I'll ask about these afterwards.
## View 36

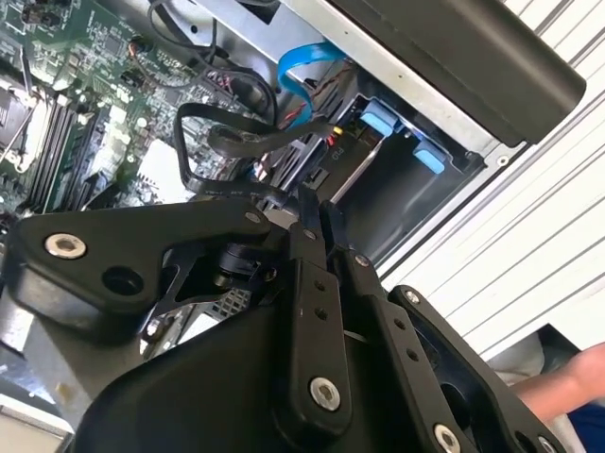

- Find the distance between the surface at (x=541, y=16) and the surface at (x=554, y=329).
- 498 mm
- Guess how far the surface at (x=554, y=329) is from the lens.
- 583 mm
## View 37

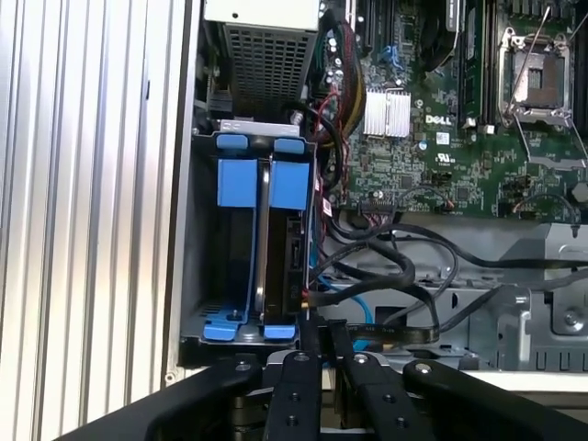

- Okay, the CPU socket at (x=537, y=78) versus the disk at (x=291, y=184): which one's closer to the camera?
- The disk
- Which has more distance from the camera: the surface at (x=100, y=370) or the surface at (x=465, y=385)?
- The surface at (x=100, y=370)
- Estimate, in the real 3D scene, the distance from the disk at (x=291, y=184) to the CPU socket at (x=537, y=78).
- 323 mm
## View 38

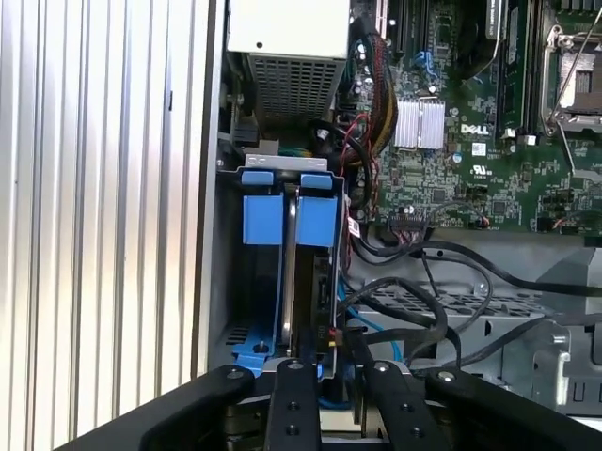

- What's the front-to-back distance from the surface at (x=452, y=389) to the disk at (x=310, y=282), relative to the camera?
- 106 mm
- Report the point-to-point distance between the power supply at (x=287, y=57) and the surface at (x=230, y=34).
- 31 mm
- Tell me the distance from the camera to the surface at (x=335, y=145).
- 313 mm
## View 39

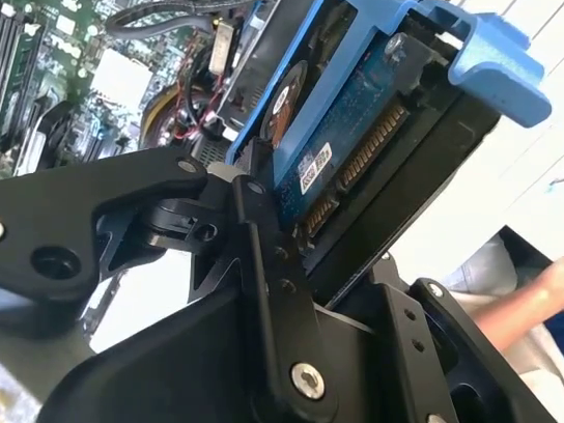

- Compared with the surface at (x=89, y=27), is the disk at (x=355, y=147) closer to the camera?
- Yes
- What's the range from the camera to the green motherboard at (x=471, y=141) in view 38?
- 342 mm
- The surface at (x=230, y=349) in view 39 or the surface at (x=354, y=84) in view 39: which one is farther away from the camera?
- The surface at (x=354, y=84) in view 39
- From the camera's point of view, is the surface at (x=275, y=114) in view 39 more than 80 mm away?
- Yes
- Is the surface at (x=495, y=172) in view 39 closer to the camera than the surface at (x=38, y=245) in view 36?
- No
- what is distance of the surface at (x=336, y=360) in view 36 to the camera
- 74 mm
